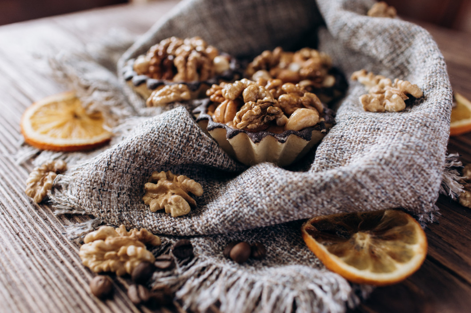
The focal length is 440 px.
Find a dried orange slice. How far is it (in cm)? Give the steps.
Location: (368, 245)
Edge pixels: (303, 237), (426, 252)
Size in the image = sqrt((426 - 303)^2 + (252 - 237)^2) = 124 px
Real size ≈ 5.3 cm
Depth = focal length * real size / size in the image = 440 * 5.3 / 124 = 18.8 cm
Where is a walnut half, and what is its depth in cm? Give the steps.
Location: (117, 249)
Edge pixels: (78, 254), (159, 244)
Size in the image = sqrt((159 - 78)^2 + (254 - 244)^2) = 82 px
Real size ≈ 3.6 cm
Depth = focal length * real size / size in the image = 440 * 3.6 / 82 = 19.3 cm
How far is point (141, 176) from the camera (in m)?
0.221
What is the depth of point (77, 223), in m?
0.216
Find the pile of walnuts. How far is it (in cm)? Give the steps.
Location: (264, 105)
Edge pixels: (210, 99), (323, 109)
Size in the image = sqrt((323 - 210)^2 + (109 - 99)^2) = 113 px
Real size ≈ 5.9 cm
Depth = focal length * real size / size in the image = 440 * 5.9 / 113 = 23.0 cm
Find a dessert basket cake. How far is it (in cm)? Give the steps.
Location: (264, 120)
Edge pixels: (193, 111), (330, 126)
Size in the image = sqrt((330 - 193)^2 + (126 - 111)^2) = 138 px
Real size ≈ 7.0 cm
Depth = focal length * real size / size in the image = 440 * 7.0 / 138 = 22.3 cm
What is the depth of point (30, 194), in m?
0.229
